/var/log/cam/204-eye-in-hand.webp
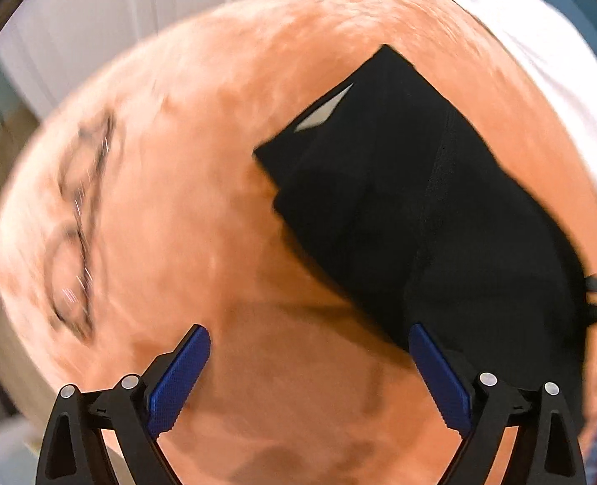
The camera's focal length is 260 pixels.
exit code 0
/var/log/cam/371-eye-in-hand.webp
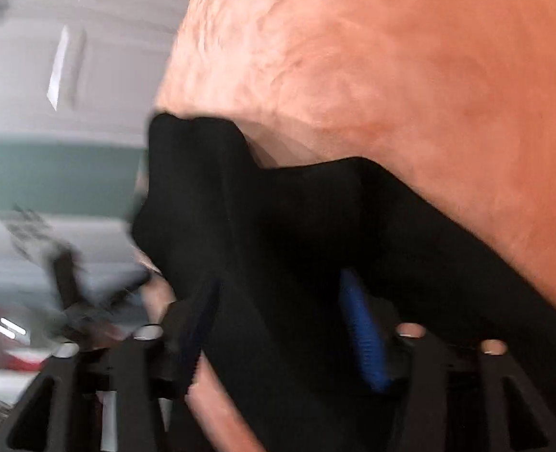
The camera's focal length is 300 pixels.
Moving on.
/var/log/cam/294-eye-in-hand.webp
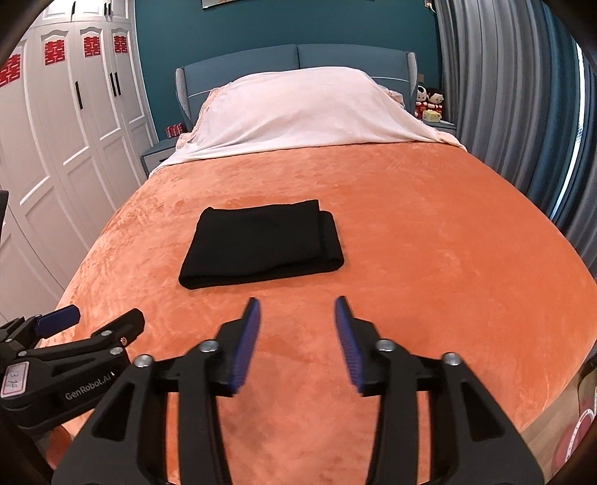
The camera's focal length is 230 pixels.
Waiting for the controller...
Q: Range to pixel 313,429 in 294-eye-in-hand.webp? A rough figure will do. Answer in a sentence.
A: It's 23 cm away.
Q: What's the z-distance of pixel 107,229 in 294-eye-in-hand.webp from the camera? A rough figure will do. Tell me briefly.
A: 65 cm.
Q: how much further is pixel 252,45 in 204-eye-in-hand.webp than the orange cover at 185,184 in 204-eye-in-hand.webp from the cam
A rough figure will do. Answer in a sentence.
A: I'd say 4 cm.
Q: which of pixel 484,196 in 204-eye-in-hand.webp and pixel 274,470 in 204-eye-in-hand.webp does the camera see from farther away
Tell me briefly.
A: pixel 484,196 in 204-eye-in-hand.webp
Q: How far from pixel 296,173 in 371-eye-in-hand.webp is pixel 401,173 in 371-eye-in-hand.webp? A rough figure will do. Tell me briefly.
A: Roughly 6 cm.
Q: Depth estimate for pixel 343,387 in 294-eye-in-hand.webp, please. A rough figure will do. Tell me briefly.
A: Estimated at 27 cm.
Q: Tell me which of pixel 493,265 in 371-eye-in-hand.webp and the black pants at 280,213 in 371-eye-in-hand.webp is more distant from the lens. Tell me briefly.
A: the black pants at 280,213 in 371-eye-in-hand.webp
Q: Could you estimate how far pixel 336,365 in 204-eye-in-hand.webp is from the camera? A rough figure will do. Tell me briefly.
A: Around 12 cm.
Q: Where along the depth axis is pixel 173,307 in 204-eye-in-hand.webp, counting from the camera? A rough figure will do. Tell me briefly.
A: Looks like 11 cm.
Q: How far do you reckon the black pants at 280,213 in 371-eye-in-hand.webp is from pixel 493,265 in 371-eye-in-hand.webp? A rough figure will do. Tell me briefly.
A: Roughly 10 cm in a straight line.
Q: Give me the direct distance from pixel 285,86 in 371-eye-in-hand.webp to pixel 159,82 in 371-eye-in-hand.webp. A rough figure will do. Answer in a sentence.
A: I'd say 101 cm.
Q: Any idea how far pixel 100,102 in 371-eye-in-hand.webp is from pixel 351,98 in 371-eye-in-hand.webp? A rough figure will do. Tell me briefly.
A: Roughly 110 cm in a straight line.
